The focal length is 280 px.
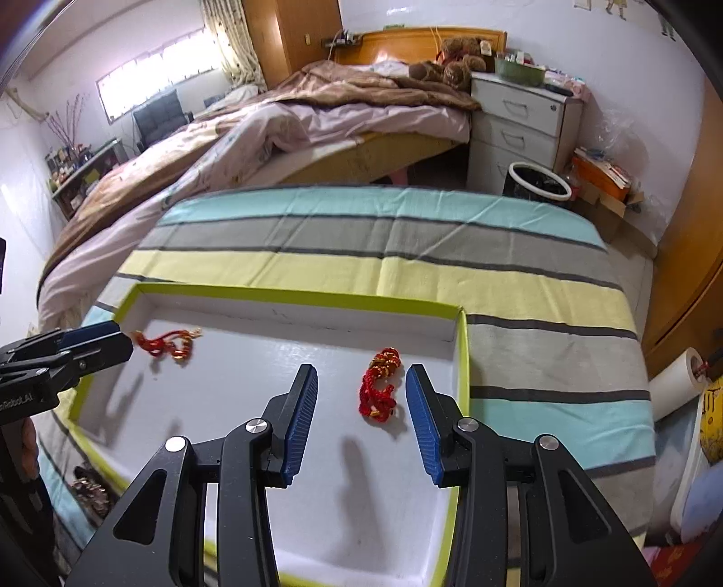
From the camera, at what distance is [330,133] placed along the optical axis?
0.725 m

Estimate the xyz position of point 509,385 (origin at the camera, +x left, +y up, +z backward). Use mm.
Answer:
(-90, -49, -143)

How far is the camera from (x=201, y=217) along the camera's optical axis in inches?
12.37

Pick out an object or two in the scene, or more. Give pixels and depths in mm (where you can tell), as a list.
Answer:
- red braided cord (370,386)
- striped cloth (407,244): 226 mm
- green-rimmed tray (289,296): 171 mm

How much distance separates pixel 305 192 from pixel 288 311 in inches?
7.14

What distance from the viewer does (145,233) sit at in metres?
0.487

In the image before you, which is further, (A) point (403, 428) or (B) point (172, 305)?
(B) point (172, 305)

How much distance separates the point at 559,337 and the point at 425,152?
979mm

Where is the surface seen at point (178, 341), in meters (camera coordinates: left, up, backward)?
(0.147, -0.031, -0.190)

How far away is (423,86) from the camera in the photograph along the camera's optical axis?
88.1 cm

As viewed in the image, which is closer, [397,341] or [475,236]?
[397,341]

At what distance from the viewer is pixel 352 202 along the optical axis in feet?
0.897

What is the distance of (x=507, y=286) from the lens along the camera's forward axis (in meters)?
0.188

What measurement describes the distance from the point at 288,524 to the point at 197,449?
0.272 feet

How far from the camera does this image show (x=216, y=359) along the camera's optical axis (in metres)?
0.178

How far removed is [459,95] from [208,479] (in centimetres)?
125.6

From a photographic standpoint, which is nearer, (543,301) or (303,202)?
(543,301)

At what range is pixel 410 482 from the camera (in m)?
0.119
